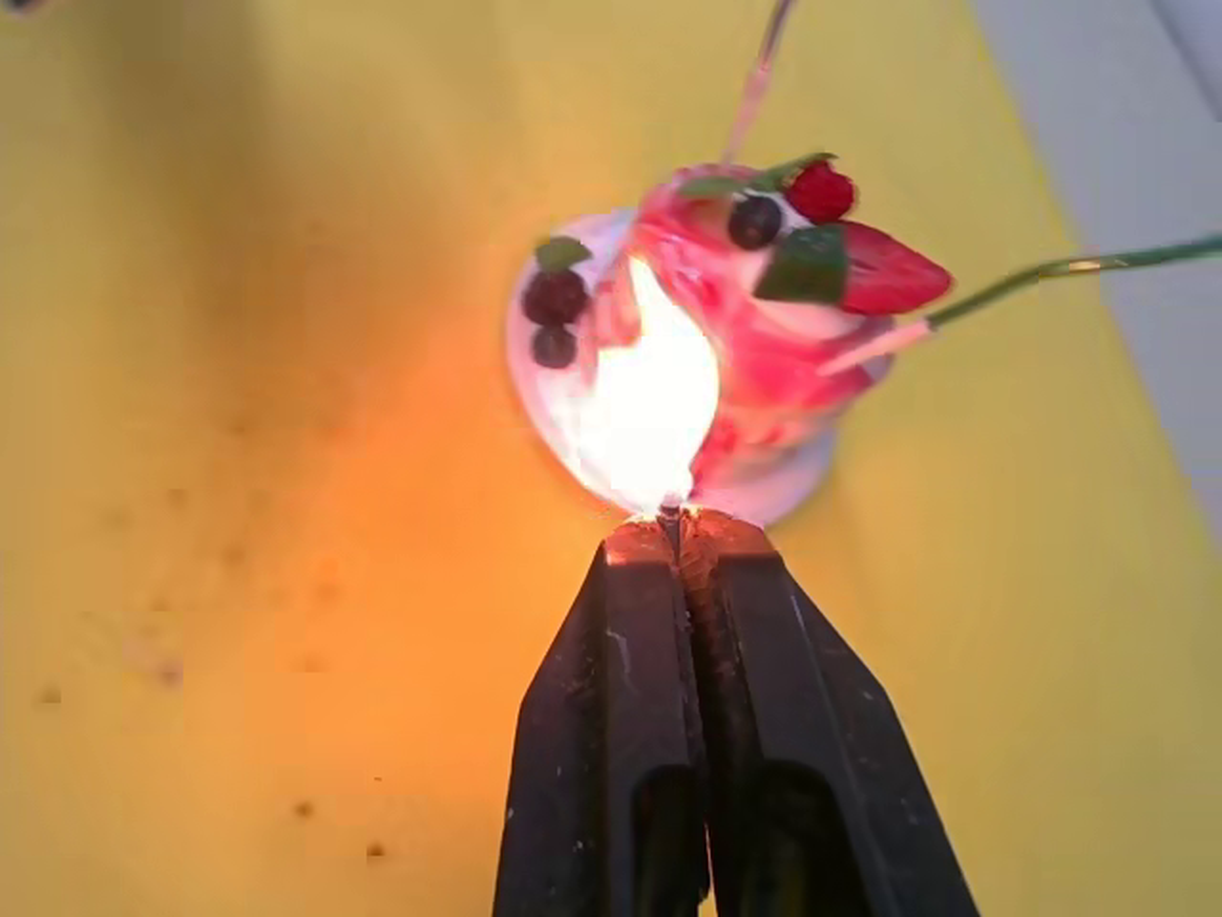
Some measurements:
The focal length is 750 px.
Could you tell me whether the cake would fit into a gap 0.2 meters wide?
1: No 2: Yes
2

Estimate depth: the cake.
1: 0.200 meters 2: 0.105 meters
1

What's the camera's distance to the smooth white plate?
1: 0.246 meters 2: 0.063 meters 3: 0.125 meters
1

